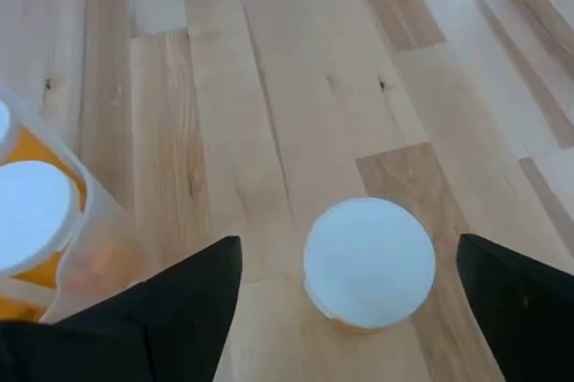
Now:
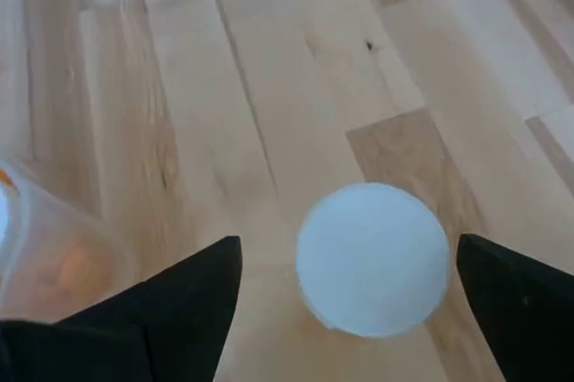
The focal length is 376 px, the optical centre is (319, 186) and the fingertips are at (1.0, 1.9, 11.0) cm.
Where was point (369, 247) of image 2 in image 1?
[368, 250]
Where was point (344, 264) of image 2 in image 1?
[347, 263]
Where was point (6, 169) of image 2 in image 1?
[69, 163]
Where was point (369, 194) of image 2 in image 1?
[369, 206]
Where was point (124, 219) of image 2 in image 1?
[151, 219]
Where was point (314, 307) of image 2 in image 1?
[321, 297]
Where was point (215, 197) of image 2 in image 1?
[234, 206]
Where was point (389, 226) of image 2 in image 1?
[386, 234]
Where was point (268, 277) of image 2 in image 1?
[280, 282]
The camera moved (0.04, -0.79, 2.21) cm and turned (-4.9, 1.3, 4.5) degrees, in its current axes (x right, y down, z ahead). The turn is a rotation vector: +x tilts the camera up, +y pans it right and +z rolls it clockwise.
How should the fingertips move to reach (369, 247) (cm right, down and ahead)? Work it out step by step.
Same point in image 1: (368, 250)
Lens distortion: small
Without the rotation = (368, 250) rotated by (4.9, -1.3, -4.5) degrees = (362, 214)
Disparity in y = 214 − 247 = -33 px
Pixels from centre = 214 − 186 = 28 px
Depth = (focal length × move down − pixels from centre × move ahead) ÷ disparity = (376 × (-0.79) − 28 × 2.21) ÷ (-33) = (-297.04 − 61.88) ÷ (-33) = -358.92 ÷ (-33) = 10.9 cm
Right of the camera = (x − centre x) × depth ÷ focal length = (369 − 319) × 10.9 ÷ 376 = 1.4 cm
Down from the camera = (y − centre y) × depth ÷ focal length = (247 − 186) × 10.9 ÷ 376 = 1.8 cm
Offset = (right, down, depth) − fingertips = (1.4, 1.8, 10.9) − (1.0, 1.9, 11.0) = (0.4, -0.1, -0.1) cm
Between the fingers? yes
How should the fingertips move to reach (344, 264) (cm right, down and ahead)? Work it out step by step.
Same point in image 1: (347, 263)
Lens distortion: small
Without the rotation = (347, 263) rotated by (4.9, -1.3, -4.5) degrees = (343, 228)
Disparity in y = 228 − 264 = -36 px
Pixels from centre = 228 − 186 = 42 px
Depth = (focal length × move down − pixels from centre × move ahead) ÷ disparity = (376 × (-0.79) − 42 × 2.21) ÷ (-36) = (-297.04 − 92.82) ÷ (-36) = -389.86 ÷ (-36) = 10.8 cm
Right of the camera = (x − centre x) × depth ÷ focal length = (344 − 319) × 10.8 ÷ 376 = 0.7 cm
Down from the camera = (y − centre y) × depth ÷ focal length = (264 − 186) × 10.8 ÷ 376 = 2.2 cm
Offset = (right, down, depth) − fingertips = (0.7, 2.2, 10.8) − (1.0, 1.9, 11.0) = (-0.3, 0.3, -0.2) cm
Between the fingers? yes
